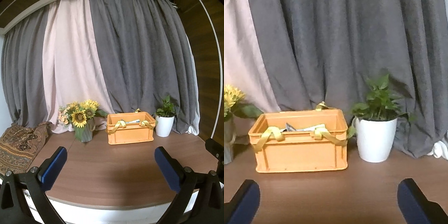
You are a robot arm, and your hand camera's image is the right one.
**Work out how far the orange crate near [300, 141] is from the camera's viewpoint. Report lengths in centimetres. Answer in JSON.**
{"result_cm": 60.3}

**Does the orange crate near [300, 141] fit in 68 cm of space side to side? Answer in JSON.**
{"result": true}

